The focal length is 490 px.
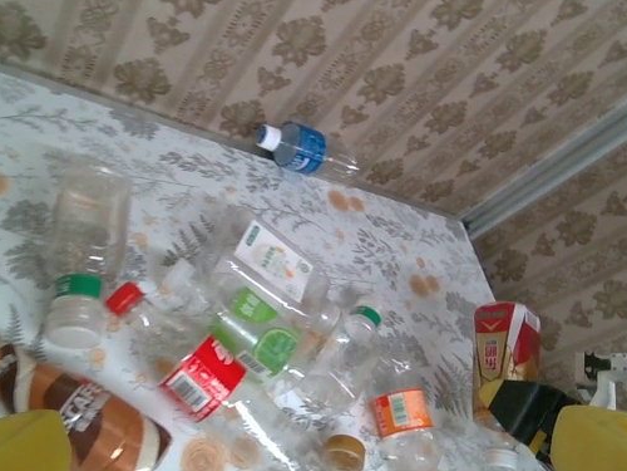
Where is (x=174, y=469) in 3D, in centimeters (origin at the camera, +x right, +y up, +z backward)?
(-11.4, -19.2, -39.0)

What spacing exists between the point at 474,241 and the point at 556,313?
22.5cm

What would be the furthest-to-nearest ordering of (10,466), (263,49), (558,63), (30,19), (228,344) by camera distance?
1. (558,63)
2. (263,49)
3. (30,19)
4. (228,344)
5. (10,466)

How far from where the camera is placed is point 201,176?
593mm

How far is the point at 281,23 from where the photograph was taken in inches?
22.21

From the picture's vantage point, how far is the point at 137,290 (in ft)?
1.332

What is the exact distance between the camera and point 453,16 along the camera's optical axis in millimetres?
607

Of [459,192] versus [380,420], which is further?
[459,192]

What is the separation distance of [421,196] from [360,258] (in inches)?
11.33

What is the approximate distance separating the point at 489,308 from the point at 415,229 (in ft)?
0.921

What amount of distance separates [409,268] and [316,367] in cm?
32.4

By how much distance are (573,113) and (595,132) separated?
7.2 centimetres

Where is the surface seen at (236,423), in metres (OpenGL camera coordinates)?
(-0.072, -0.175, -0.446)

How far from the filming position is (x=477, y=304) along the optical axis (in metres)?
0.837

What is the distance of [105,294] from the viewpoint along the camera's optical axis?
391 millimetres

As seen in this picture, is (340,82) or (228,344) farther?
(340,82)

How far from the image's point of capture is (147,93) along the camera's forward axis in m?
0.603

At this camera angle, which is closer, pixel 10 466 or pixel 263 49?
pixel 10 466

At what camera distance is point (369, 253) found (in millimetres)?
724

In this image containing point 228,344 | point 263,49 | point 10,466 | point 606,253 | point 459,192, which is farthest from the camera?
point 459,192

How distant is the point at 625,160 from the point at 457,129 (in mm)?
301

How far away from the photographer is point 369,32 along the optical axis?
1.968ft

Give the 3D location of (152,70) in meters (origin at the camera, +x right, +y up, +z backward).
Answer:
(-0.191, 0.194, -0.577)
